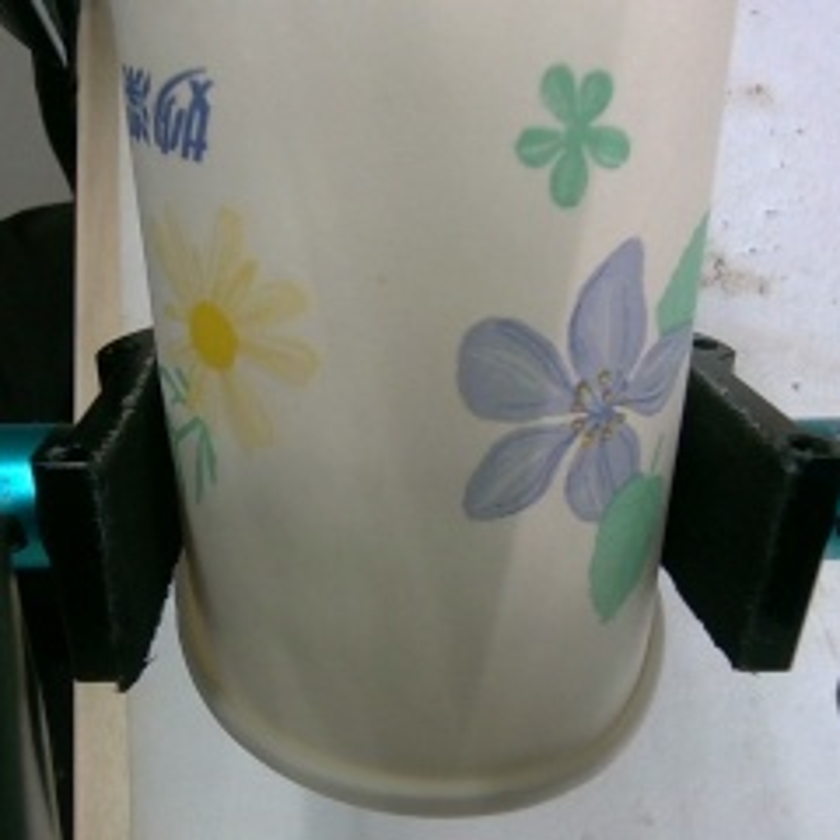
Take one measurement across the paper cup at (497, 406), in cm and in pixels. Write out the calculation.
True size ~ 5.6 cm
Edge pixels: (166, 406), (680, 406)
Size in the image = 680 - 166 = 514 px
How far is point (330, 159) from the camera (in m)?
0.064
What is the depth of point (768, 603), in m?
0.079
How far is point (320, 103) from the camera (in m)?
0.063
